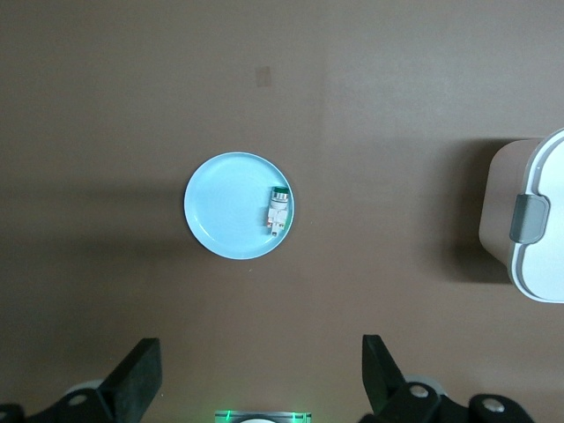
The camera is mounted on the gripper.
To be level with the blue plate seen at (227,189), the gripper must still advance 426 mm.
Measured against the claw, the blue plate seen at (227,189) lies left.
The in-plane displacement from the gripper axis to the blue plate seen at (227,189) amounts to 88 mm to the left and 68 mm up.
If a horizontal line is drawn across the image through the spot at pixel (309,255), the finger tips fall below it.
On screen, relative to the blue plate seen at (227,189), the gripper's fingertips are lower.
